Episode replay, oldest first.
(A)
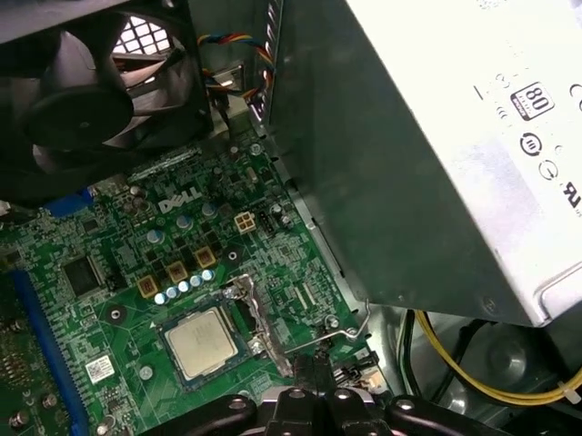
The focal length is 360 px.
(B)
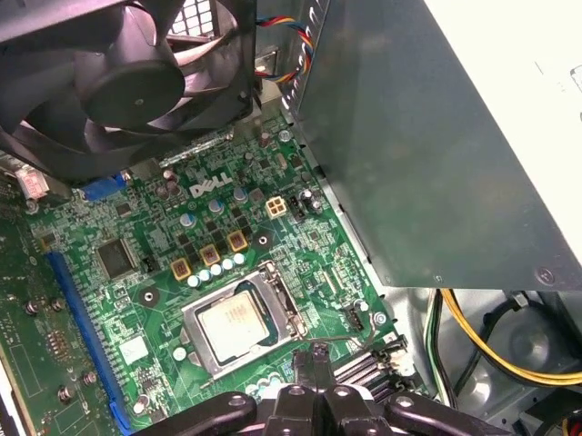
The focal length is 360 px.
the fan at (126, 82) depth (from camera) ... 0.120 metres
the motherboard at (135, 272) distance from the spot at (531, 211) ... 0.199 metres
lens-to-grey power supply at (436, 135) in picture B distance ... 0.122 metres
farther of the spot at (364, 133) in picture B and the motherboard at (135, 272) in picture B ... The motherboard at (135, 272) in picture B
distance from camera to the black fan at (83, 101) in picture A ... 0.119 metres
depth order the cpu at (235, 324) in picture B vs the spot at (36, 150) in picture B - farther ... The cpu at (235, 324) in picture B
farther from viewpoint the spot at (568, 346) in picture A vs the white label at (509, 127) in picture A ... The spot at (568, 346) in picture A
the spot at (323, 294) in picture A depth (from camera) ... 0.225 metres
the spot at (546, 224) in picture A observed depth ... 0.093 metres
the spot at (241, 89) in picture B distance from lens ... 0.165 metres
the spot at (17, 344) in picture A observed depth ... 0.174 metres
